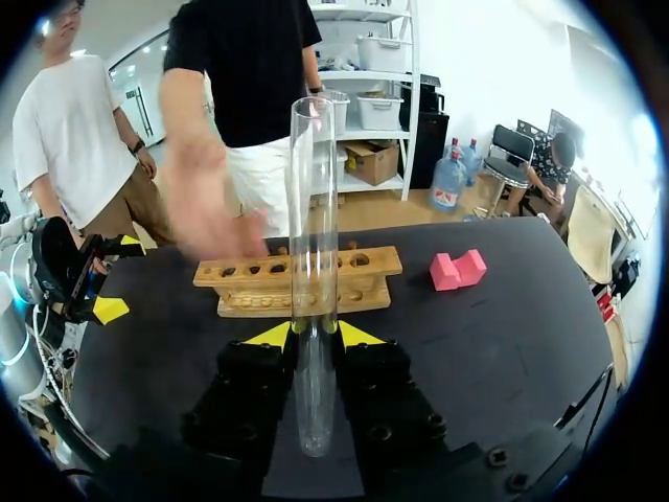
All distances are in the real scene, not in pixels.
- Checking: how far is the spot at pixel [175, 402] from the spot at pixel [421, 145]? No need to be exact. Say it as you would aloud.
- one hundred ninety-one centimetres
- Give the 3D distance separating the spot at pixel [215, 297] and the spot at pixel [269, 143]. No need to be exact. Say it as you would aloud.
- fifty-one centimetres
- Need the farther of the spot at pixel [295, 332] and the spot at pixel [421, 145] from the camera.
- the spot at pixel [421, 145]
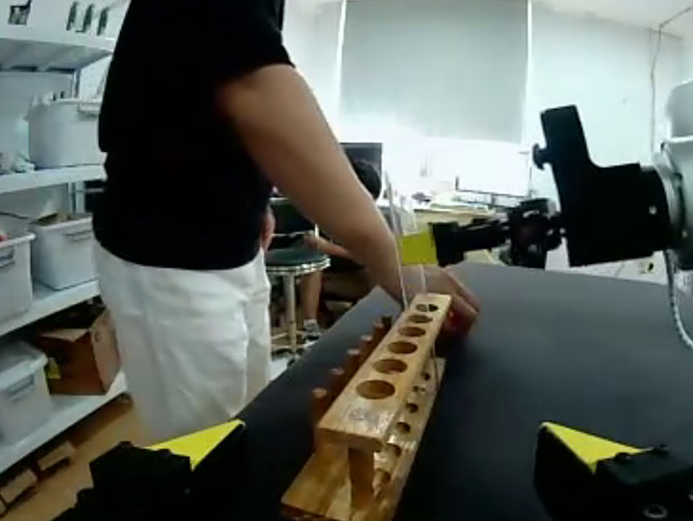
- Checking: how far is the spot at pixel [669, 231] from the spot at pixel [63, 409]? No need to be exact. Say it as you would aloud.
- one hundred sixty-seven centimetres
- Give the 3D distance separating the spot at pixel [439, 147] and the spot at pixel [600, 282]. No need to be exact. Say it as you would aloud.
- two hundred fourteen centimetres
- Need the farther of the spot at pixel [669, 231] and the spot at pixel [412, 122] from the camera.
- the spot at pixel [412, 122]
